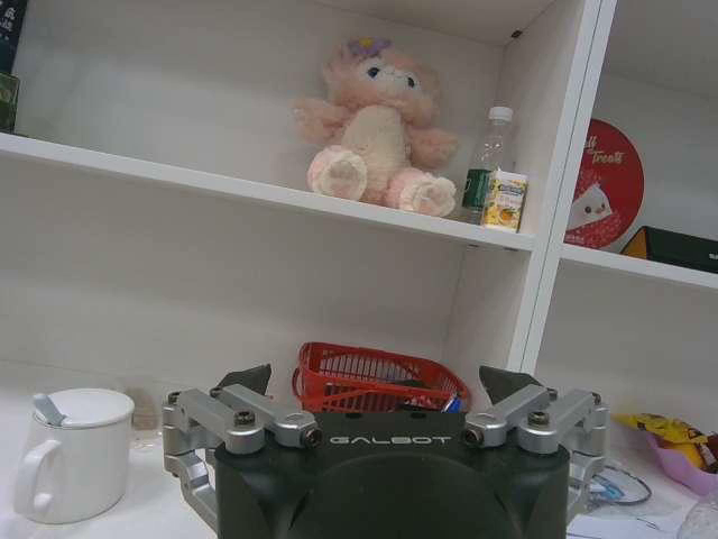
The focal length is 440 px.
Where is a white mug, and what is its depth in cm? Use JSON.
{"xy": [73, 465], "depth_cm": 39.1}
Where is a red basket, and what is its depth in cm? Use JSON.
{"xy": [338, 378], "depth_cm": 58.4}
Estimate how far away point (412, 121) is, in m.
0.656
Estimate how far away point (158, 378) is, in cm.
74.5
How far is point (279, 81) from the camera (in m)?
0.717
